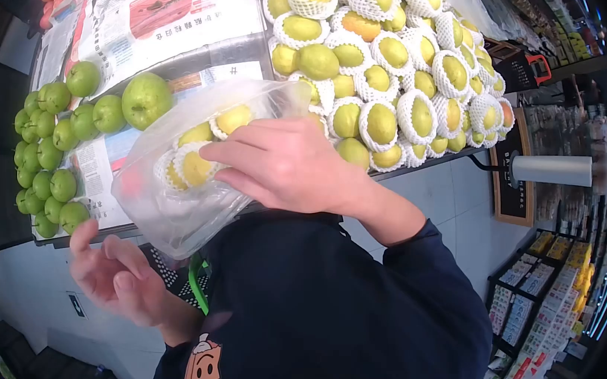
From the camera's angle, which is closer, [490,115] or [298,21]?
[298,21]

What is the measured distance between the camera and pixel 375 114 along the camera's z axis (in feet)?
1.201

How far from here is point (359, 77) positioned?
368 mm

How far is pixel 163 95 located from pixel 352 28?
34.6 centimetres

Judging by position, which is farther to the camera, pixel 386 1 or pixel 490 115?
pixel 490 115

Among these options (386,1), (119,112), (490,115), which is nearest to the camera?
(386,1)

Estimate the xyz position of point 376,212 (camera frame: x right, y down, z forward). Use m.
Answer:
(0.084, 0.027, 0.254)

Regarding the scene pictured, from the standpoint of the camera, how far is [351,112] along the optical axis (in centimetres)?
38.9

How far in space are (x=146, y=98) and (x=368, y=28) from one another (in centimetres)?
39.7

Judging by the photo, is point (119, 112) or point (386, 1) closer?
point (386, 1)

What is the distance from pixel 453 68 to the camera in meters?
0.316

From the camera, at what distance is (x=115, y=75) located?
0.298 metres

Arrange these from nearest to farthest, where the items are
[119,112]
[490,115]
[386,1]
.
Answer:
[386,1] → [119,112] → [490,115]

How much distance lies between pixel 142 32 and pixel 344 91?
41.0cm

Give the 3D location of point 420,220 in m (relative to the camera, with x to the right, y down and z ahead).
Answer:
(0.173, 0.047, 0.307)

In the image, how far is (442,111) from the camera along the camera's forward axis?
375 millimetres

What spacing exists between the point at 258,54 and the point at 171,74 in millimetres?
173

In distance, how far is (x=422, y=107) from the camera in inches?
14.28

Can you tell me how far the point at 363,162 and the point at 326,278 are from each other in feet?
0.716

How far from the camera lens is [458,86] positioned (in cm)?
32.8

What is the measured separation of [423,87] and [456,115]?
0.313ft

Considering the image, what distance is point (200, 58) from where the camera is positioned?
0.342 meters

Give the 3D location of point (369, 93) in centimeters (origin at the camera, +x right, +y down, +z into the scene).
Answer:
(12.0, -16.9, 37.3)
